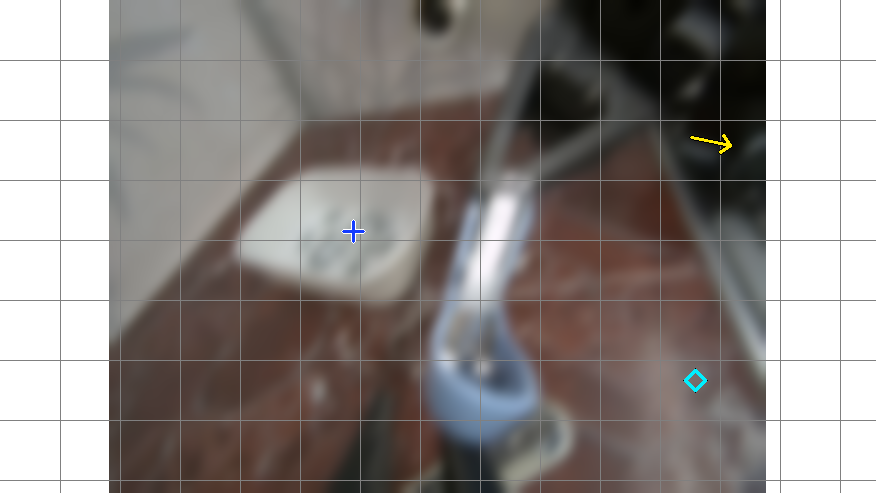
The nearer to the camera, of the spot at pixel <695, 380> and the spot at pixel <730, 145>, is the spot at pixel <695, 380>.
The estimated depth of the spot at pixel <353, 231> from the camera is 15.3 inches.
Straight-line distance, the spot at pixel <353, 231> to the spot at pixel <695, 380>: 14.6 inches.
